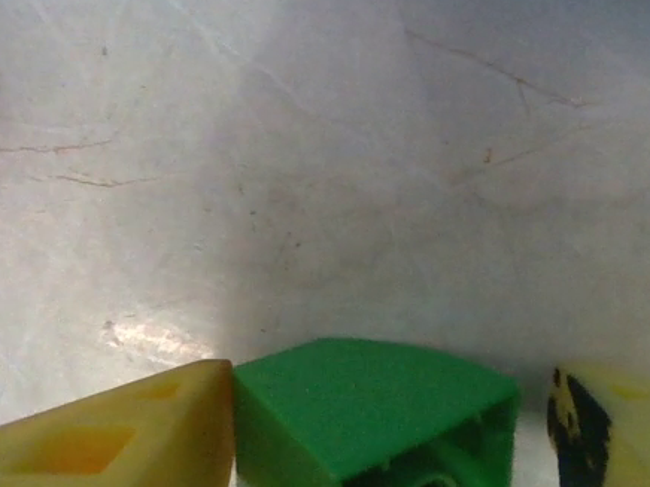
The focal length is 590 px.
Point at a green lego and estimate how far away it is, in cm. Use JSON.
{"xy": [360, 432], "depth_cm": 7.1}
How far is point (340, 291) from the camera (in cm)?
9.4
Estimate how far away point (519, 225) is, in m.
0.088
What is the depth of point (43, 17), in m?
0.093
